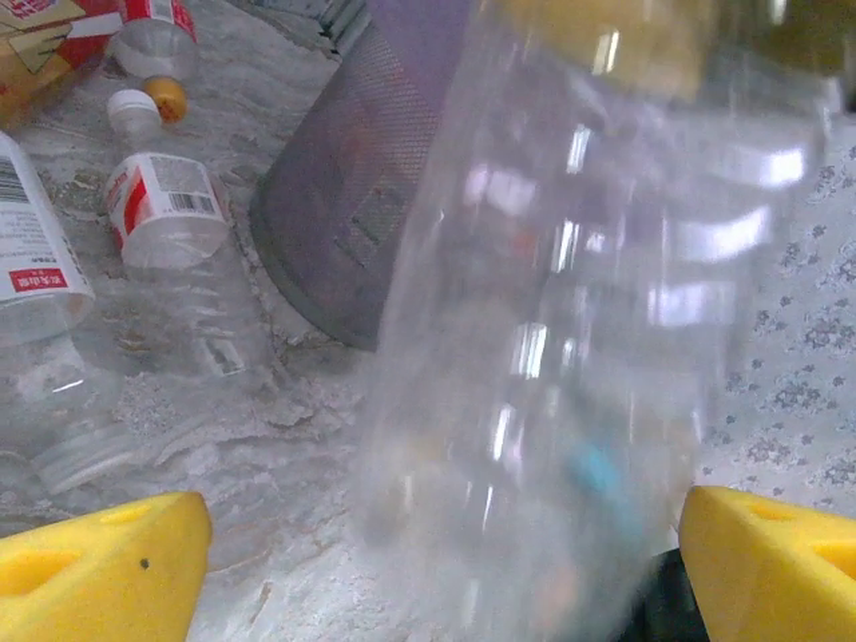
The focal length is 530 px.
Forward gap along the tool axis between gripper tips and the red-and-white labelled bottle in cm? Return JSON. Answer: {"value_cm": 24.4}
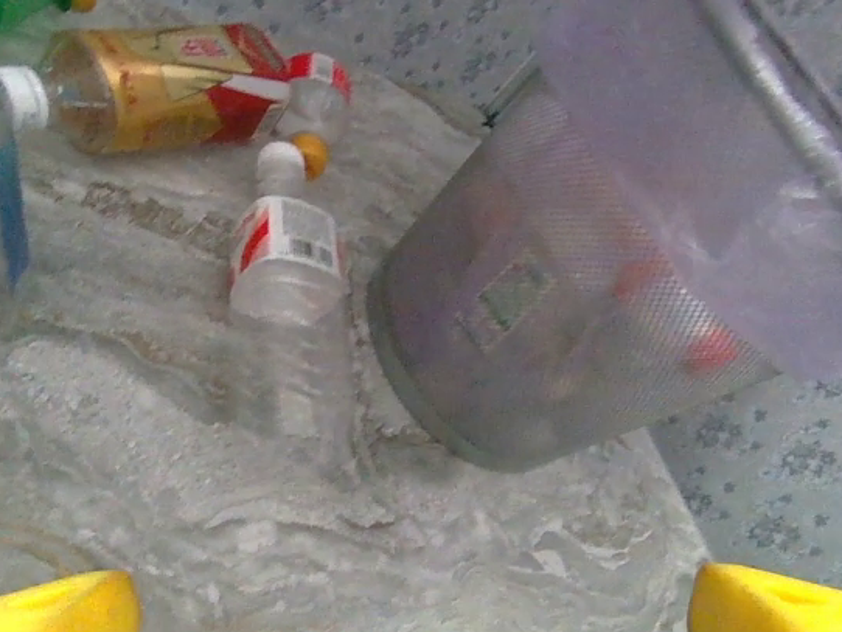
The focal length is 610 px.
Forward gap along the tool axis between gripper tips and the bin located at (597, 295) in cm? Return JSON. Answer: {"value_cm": 23.5}
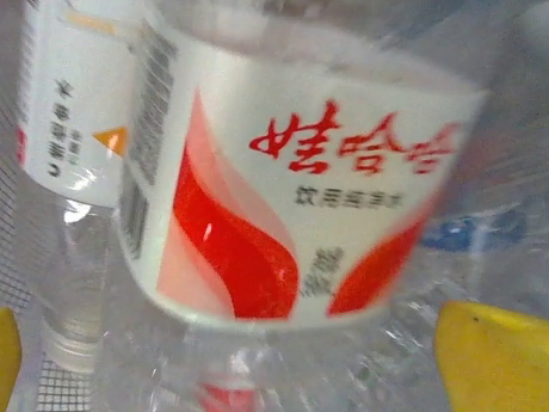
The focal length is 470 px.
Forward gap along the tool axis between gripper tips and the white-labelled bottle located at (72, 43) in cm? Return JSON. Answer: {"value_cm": 5.0}
